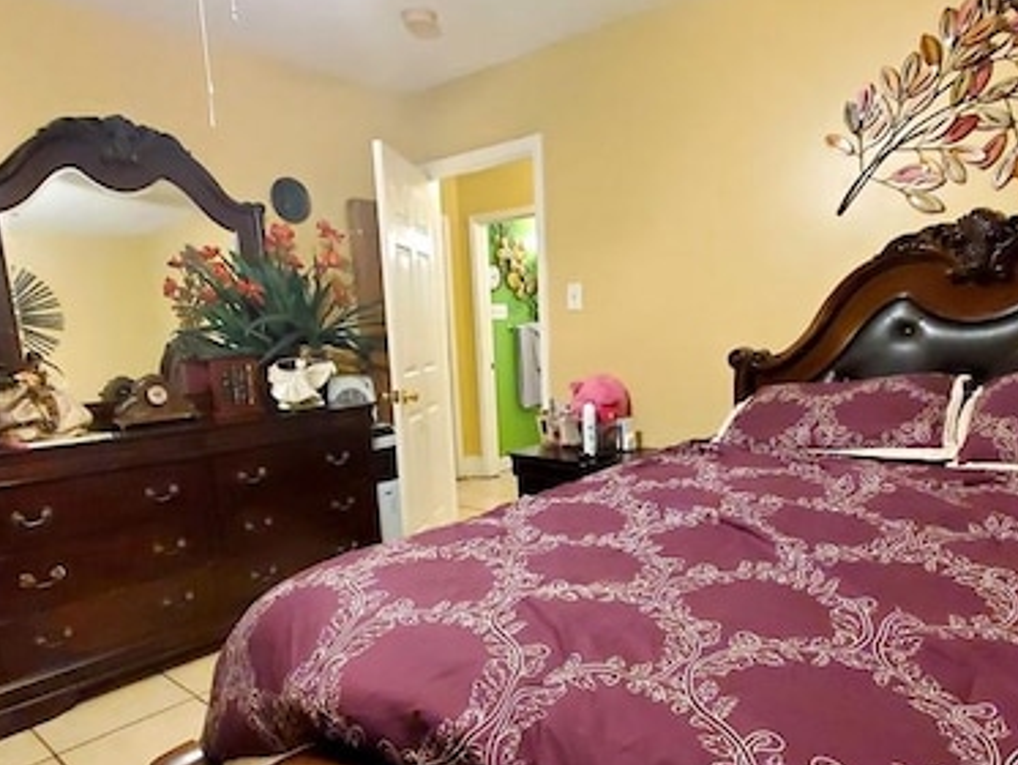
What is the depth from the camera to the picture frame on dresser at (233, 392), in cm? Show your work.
Opposite edges: (236, 355), (236, 420)
Physical size across the line of sight ~ 24.3 cm
Apparent size = 420 - 355 = 65 px
Focal length ~ 730 px
Depth = focal length * physical size / apparent size = 730 * 24.3 / 65 = 272.9 cm
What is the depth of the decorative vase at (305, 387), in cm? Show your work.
Opposite edges: (267, 372), (335, 372)
Physical size across the line of sight ~ 27.0 cm
Apparent size = 335 - 267 = 68 px
Depth = focal length * physical size / apparent size = 730 * 27.0 / 68 = 289.9 cm
